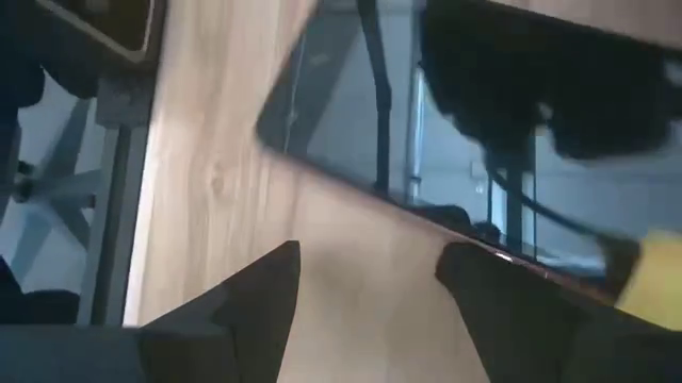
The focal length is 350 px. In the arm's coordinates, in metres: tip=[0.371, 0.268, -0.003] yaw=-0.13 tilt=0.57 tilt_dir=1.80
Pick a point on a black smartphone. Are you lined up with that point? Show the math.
Black smartphone: pixel (486, 111)
Going straight down, the gripper lands at: (376, 251)
Gap right in the image ≈ 0.035 m
Gap up in the image ≈ 0.043 m
Image right, in the arm's axes = (cos(yaw), sin(yaw)) = (cos(-0.13), sin(-0.13)) = (0.992, -0.130)
Image up, in the arm's axes = (-sin(yaw), cos(yaw)) = (0.130, 0.992)
Move = gap right × image right + gap up × image up = 0.035 × (0.992, -0.130) + 0.043 × (0.130, 0.992) = (0.040, 0.038) m
Target = tip + move = (0.371, 0.268) + (0.040, 0.038) = (0.411, 0.306) m
Distance to move = √(0.040² + 0.038²) = 0.055 m
Lined up (within 0.02 m)? 0.055 ≥ 0.02, so no
